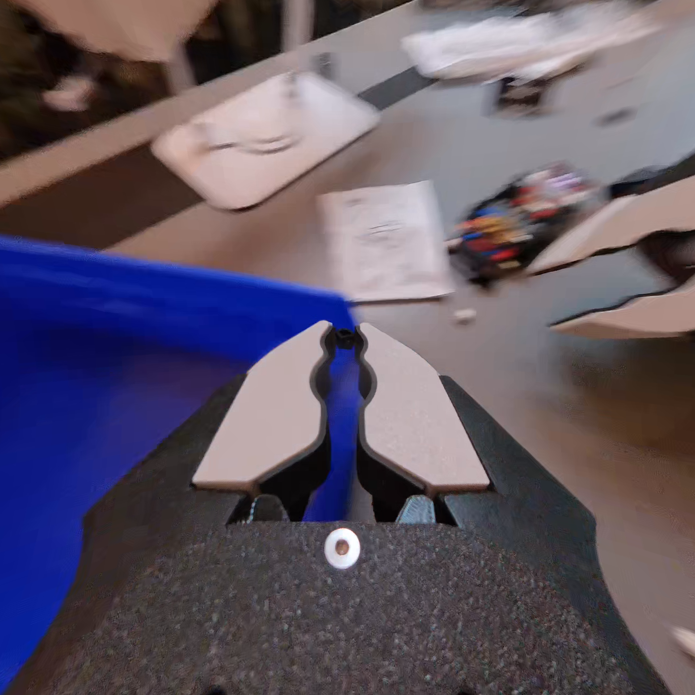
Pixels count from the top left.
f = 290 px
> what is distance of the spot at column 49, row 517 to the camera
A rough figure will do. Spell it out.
Two hundred three millimetres
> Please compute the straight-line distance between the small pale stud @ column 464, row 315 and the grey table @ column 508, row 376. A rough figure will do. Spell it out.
Sixty millimetres
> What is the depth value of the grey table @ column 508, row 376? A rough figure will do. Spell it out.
Two hundred thirty-two millimetres
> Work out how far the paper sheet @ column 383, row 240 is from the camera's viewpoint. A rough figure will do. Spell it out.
Two hundred eighty-one millimetres
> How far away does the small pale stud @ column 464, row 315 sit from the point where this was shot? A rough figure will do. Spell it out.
Two hundred fifty-two millimetres
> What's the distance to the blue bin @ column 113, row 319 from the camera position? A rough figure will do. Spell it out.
Two hundred seventeen millimetres
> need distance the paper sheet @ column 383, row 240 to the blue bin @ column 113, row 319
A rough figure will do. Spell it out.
Two hundred thirty-four millimetres
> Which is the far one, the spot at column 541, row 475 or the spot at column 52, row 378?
The spot at column 52, row 378
